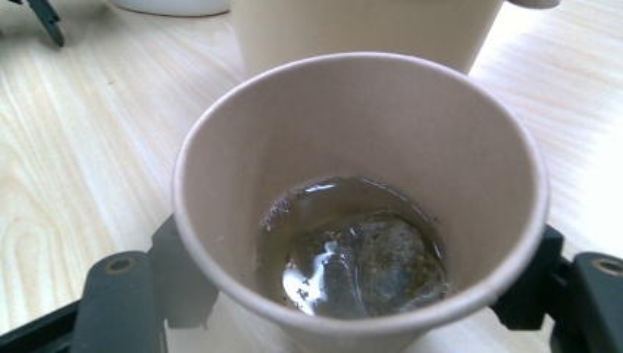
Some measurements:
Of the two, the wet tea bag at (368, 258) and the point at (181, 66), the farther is the point at (181, 66).
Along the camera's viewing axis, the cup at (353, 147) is 11.3 cm out.
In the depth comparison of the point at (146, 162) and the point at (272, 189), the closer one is the point at (272, 189).
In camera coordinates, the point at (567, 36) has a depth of 26.4 cm.
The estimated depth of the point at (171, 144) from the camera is 20.0 cm.
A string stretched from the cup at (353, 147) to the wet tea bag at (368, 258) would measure 3.9 cm.
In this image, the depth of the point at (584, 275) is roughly 6.0 cm.
